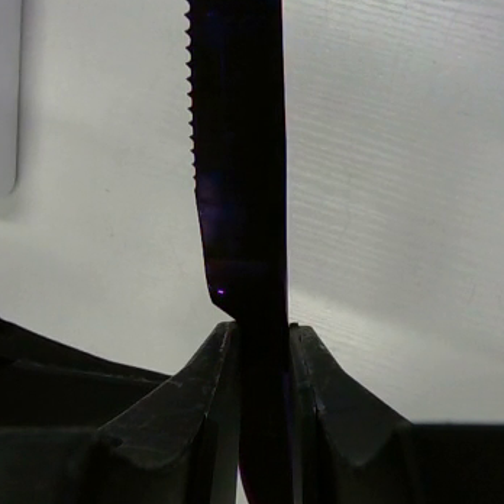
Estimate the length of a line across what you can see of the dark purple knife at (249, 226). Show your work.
Physical size: about 1.9 cm
Endpoints: (200, 228), (285, 225)
Size in the image = sqrt((285 - 200)^2 + (228 - 225)^2) = 85 px
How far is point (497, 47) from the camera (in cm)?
23.6
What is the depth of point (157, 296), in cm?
33.1
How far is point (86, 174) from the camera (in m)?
0.332
